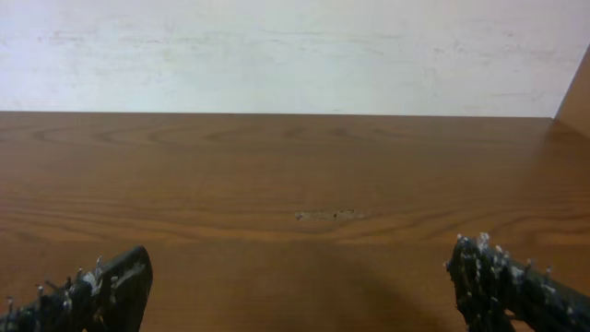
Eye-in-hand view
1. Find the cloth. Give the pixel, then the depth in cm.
I can't spot any cloth.
2. How far away does the pale wall seen at column 295, row 46 sit from the point where this was shot? Answer in cm. Round it.
about 55 centimeters
3. Where along the depth axis is the spot at pixel column 529, row 43, counting from the camera? Answer in cm. Round it.
about 54 centimeters
